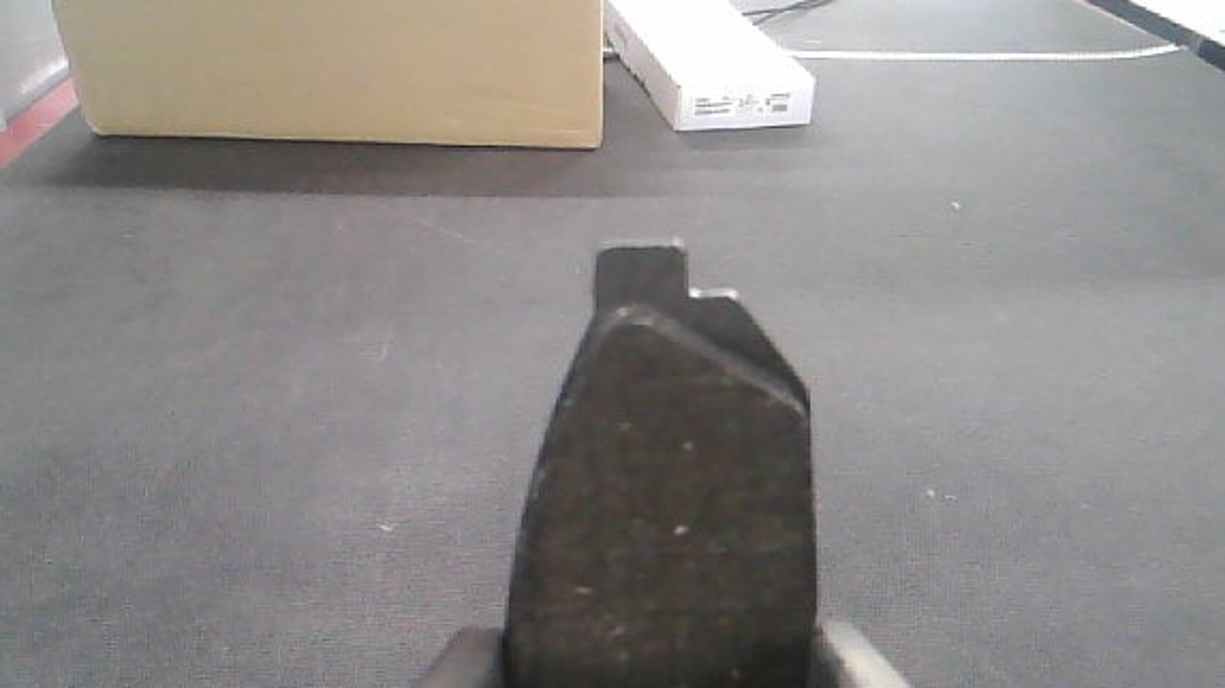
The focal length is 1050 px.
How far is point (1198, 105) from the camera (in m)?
1.129
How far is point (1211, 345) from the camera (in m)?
0.685
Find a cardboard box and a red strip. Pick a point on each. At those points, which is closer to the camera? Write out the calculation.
Cardboard box: at (296, 52), depth ~ 89.5 cm
Red strip: at (54, 105), depth ~ 100.7 cm
Comparison: 89.5 < 100.7
Closer to the camera: cardboard box
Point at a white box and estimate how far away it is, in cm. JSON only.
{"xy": [710, 71], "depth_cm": 101.7}
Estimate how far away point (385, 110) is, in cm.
92.5
